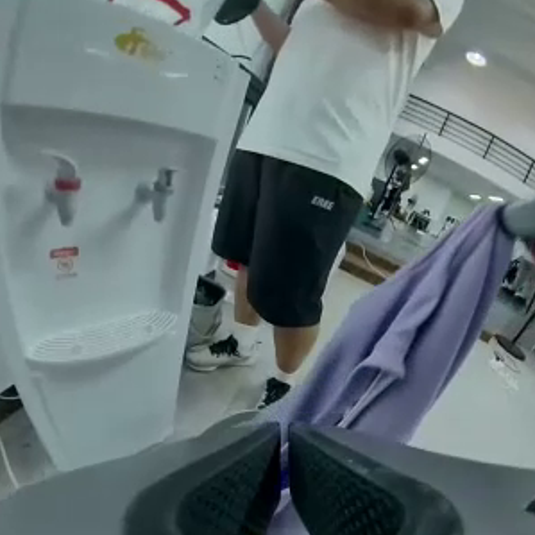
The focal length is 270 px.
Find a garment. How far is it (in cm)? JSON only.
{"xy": [287, 217], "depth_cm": 54.0}
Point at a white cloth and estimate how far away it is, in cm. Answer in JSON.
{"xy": [342, 74], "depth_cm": 43.8}
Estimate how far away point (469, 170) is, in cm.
515.1
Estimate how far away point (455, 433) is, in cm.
109.6
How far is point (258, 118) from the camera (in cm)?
54.5
